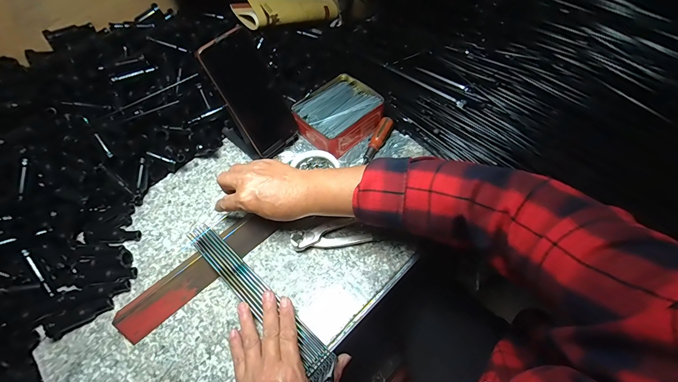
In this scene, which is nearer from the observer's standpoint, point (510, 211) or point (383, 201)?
point (510, 211)

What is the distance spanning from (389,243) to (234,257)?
7.77 inches

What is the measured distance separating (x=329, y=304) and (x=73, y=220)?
368 mm

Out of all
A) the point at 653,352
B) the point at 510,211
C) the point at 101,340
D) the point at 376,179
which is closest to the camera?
the point at 653,352

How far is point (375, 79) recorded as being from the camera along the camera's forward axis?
0.56 m

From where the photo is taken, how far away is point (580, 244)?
0.801 ft

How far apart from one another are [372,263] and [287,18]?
47.6 cm

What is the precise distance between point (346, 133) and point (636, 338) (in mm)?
392

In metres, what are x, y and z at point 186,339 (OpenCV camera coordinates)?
(-0.176, 0.171, 0.378)

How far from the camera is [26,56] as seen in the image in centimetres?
49.8

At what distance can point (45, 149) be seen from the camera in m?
0.46

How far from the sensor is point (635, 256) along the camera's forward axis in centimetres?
22.2

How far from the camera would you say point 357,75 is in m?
0.57

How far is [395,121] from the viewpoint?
53.3 centimetres

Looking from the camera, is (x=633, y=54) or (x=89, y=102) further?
(x=89, y=102)

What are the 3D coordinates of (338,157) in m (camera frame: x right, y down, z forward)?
(0.000, -0.052, 0.509)

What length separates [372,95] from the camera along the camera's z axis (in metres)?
0.53

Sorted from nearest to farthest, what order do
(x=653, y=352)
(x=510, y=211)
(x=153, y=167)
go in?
(x=653, y=352), (x=510, y=211), (x=153, y=167)

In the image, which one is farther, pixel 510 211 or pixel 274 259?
pixel 274 259

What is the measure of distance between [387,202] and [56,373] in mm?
416

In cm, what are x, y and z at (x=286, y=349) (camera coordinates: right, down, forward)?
(-5.4, 16.4, 33.9)

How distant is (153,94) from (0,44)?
0.713 feet

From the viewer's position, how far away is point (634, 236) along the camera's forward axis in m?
0.24
